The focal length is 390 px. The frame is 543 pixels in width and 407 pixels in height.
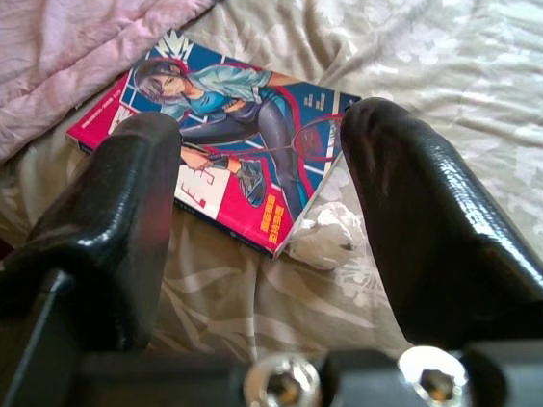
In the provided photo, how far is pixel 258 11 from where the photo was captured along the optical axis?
402 millimetres

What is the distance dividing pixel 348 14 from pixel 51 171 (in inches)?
12.94

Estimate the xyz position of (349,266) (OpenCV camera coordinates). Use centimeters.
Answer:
(5.5, 4.4, 27.3)

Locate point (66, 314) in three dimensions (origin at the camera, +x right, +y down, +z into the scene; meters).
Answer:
(-0.033, 0.018, 0.061)

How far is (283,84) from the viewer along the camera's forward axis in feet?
1.080

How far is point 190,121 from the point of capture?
1.034 ft

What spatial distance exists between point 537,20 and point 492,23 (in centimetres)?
4.8

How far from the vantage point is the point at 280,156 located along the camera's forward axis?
0.969ft

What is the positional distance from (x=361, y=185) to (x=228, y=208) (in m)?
0.192

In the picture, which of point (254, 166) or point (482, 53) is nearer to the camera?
point (254, 166)

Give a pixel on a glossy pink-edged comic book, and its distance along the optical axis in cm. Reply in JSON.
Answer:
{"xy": [218, 150], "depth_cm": 30.1}

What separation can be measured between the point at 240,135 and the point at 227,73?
7.3cm

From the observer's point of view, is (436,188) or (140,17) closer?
(436,188)

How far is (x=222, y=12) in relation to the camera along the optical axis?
15.71 inches

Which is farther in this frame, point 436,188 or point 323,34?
point 323,34

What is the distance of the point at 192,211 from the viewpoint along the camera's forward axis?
0.919ft

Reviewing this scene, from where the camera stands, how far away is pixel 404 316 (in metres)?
0.079

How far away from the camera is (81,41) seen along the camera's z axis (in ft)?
1.158
